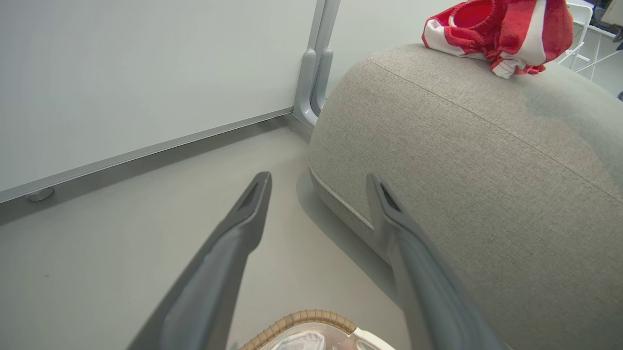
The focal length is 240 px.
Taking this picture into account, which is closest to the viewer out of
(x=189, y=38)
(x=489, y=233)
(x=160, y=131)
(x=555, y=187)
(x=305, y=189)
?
(x=555, y=187)

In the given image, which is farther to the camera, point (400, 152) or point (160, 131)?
point (160, 131)

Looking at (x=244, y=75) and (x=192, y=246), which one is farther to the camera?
(x=244, y=75)

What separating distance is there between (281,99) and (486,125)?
1.570 feet

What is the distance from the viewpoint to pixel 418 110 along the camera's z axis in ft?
0.94

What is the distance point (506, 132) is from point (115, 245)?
560 millimetres

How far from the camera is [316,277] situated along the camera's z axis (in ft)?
1.35

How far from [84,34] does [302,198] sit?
1.438 feet

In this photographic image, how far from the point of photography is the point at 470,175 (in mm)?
257

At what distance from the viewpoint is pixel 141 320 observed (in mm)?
304

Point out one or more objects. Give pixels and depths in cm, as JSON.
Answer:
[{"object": "white wall panel", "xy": [146, 73], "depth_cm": 35.8}, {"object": "grey baseboard strip", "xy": [146, 153], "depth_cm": 43.8}]

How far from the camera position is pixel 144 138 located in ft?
1.37

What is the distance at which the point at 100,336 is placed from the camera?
280 millimetres

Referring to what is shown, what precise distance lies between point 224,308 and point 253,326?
0.34m

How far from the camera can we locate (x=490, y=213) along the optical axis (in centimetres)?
25.2

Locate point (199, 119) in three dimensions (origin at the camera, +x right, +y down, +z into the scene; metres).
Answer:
(-0.230, -0.098, 0.478)

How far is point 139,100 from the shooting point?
0.38 metres

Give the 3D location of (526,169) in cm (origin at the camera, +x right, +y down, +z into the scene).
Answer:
(21.8, 0.3, 23.3)
